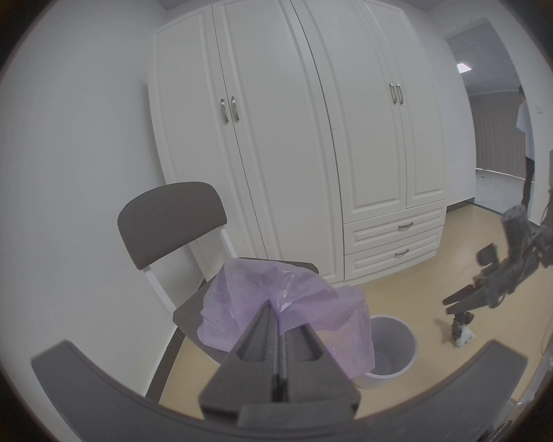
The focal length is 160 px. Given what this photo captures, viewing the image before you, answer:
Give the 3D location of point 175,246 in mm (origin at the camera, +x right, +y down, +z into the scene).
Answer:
(-326, 82, 444)

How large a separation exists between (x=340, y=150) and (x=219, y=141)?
522 millimetres

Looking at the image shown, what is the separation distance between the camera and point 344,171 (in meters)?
0.644

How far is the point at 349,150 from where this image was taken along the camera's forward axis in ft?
2.011

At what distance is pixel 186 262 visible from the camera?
0.961 metres

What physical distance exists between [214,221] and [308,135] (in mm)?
523

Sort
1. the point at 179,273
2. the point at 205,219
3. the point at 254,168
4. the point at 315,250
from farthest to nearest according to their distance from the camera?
1. the point at 179,273
2. the point at 315,250
3. the point at 254,168
4. the point at 205,219

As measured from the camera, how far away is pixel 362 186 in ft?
2.188

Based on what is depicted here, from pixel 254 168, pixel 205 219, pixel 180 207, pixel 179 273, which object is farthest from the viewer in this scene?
pixel 179 273

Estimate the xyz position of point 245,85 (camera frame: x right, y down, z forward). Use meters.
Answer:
(-0.132, -0.568, 0.521)

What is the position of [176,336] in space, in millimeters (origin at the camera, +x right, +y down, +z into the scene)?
(-575, 659, 662)

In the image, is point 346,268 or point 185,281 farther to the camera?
point 185,281

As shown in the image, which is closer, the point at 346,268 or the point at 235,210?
the point at 235,210

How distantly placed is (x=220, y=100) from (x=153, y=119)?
14.17 inches

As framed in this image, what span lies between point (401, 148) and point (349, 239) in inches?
21.51

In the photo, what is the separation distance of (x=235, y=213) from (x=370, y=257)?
2.525 feet

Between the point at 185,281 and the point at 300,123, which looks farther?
the point at 185,281

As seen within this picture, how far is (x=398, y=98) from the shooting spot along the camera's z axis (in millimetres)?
509

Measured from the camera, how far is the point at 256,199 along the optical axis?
2.250ft

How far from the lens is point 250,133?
59.2cm

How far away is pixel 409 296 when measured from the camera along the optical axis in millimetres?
654

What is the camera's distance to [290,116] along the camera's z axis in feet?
1.868

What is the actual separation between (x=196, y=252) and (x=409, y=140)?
1263mm
